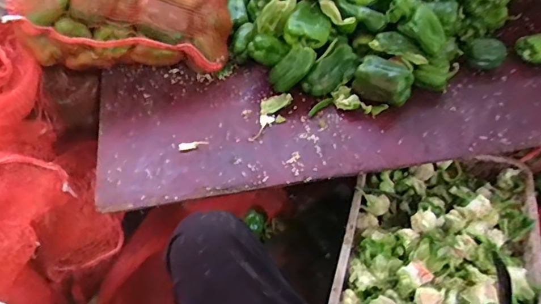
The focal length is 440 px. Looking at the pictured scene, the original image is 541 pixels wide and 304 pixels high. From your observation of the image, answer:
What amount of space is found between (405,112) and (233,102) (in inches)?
14.68

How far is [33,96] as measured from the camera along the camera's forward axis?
1.00m

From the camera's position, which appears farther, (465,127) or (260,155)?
(465,127)

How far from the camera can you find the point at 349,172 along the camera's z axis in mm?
863

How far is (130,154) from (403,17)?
67.9 centimetres

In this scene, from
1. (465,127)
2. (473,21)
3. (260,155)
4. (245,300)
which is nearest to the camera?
(245,300)

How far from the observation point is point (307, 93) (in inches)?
38.02

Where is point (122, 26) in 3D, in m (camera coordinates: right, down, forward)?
(-0.304, -0.259, 0.904)

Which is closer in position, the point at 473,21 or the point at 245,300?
the point at 245,300

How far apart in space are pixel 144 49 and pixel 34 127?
1.061 feet

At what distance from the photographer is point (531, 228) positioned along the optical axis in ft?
2.72

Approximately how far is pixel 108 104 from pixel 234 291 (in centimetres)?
57.0

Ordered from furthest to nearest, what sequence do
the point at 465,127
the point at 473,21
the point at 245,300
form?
1. the point at 473,21
2. the point at 465,127
3. the point at 245,300

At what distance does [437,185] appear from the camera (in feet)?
3.05

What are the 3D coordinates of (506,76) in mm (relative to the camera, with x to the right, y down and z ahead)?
(540, -173, 1002)

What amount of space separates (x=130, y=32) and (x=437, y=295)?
0.77 m

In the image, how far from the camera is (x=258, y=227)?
1.15m

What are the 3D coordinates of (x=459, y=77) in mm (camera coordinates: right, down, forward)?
(430, -170, 998)

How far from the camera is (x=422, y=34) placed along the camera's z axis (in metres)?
0.97

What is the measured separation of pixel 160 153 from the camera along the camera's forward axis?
2.805 ft

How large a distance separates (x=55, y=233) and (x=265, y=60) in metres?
0.59

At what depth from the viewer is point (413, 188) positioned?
92.8 centimetres
